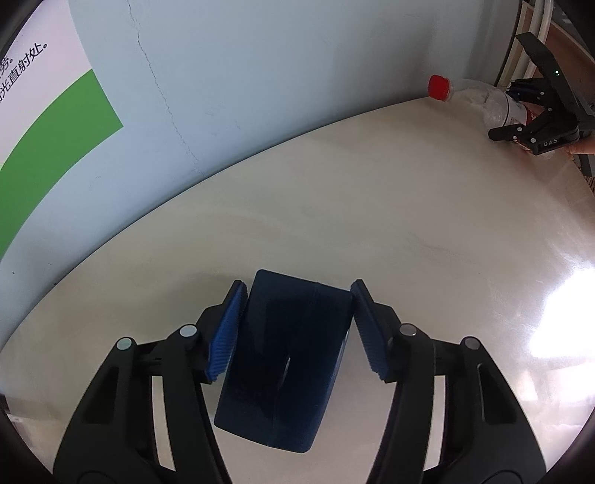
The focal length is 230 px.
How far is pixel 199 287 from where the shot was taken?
0.405 feet

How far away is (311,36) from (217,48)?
74 millimetres

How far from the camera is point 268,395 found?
0.08 m

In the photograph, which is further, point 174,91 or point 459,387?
point 174,91

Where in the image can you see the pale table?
(409, 231)

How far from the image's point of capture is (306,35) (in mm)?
126

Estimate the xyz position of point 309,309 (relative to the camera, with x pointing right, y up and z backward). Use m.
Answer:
(0.005, -0.036, -0.104)

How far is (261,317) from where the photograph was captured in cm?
10.2

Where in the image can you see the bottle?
(480, 95)

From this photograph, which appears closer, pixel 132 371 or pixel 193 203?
pixel 132 371

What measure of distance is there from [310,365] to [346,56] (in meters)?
0.23

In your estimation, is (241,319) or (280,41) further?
(280,41)

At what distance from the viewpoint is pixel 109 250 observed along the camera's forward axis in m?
0.14

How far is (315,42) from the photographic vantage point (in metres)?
0.13

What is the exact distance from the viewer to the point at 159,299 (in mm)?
120

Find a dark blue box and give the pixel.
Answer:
(286, 357)

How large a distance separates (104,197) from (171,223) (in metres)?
0.07

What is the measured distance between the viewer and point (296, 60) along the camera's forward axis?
0.14 meters

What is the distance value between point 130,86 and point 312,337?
177 millimetres

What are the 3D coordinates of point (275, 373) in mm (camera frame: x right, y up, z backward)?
(-10, -63, -89)
